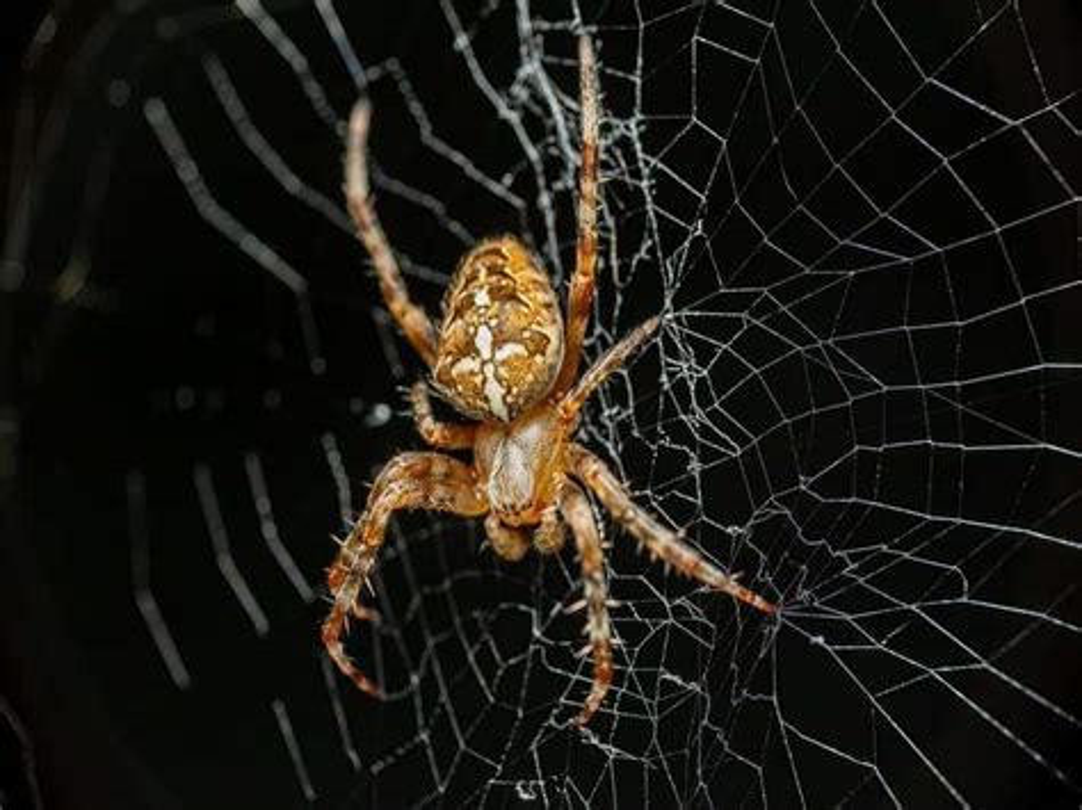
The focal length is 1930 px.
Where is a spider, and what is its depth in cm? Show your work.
Position in the image: (507, 414)
Edges: (576, 722), (583, 37)
Span in the image = √((583 - 576)² + (722 - 37)²) = 685 px
True span ≈ 2.4 cm
Depth = focal length × true span / span in the image = 1930 × 2.4 / 685 = 6.8 cm
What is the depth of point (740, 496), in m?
0.065
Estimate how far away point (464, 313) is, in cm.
6.7
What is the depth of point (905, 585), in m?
0.063
